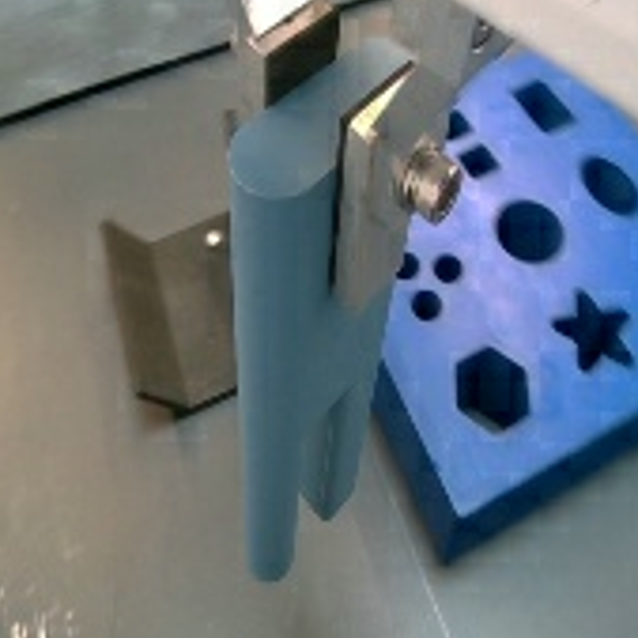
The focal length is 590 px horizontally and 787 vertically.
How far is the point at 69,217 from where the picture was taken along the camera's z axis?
0.471 m

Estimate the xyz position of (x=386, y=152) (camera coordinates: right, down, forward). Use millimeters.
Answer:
(13, -23, 112)

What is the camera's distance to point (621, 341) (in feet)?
1.127

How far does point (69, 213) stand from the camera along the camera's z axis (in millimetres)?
474

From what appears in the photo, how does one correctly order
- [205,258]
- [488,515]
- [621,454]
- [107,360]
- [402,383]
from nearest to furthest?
1. [488,515]
2. [402,383]
3. [621,454]
4. [107,360]
5. [205,258]

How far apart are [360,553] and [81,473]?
17.8 centimetres

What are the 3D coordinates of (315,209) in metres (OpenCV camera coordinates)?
(-0.001, -0.017, 0.123)

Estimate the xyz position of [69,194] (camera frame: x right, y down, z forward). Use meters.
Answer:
(-0.208, -0.078, 0.484)

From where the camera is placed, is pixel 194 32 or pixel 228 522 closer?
pixel 228 522

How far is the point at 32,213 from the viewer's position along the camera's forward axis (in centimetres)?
47.5

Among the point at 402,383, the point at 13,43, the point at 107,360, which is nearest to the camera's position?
the point at 402,383

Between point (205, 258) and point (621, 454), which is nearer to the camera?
point (621, 454)

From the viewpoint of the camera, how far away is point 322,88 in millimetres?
133

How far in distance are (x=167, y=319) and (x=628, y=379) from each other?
0.288 meters

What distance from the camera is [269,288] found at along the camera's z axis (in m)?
0.132

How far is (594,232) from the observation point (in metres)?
0.383

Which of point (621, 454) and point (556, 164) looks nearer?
point (621, 454)

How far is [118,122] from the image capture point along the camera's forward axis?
0.526m

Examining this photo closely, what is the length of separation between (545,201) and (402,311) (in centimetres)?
11.9

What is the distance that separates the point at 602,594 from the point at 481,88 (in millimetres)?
275

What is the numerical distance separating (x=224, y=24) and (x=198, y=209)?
0.172 meters

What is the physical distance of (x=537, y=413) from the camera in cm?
32.1

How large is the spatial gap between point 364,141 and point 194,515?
0.907 ft
